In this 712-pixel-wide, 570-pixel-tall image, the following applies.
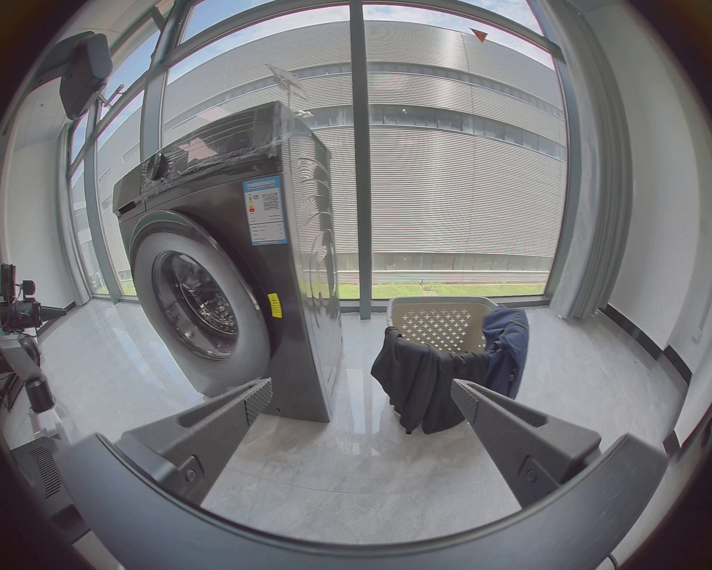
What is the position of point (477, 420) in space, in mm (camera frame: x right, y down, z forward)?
(59, 66, 73)

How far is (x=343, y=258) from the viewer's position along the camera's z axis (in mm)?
1120

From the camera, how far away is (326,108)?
762 mm

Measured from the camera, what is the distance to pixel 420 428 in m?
0.537

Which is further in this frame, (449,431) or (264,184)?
(449,431)

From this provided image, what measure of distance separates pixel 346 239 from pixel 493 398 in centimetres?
104.6

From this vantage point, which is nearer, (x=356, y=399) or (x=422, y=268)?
(x=356, y=399)

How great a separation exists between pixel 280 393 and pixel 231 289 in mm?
356

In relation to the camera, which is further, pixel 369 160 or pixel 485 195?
pixel 485 195

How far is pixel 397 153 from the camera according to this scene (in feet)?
2.928

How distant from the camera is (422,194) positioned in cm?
98.0

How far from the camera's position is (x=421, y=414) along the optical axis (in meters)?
0.437

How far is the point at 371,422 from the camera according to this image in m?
0.570

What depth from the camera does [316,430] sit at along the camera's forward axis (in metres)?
0.546

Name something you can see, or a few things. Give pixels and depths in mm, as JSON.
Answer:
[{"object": "laundry basket", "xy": [442, 323], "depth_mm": 672}, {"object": "washing machine", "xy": [221, 259], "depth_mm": 275}, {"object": "black garment", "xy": [419, 377], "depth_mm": 412}]

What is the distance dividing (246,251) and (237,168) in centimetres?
14.3

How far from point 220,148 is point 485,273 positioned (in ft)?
4.762

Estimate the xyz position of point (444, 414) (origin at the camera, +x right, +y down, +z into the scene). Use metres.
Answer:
(0.245, 0.364, 0.451)
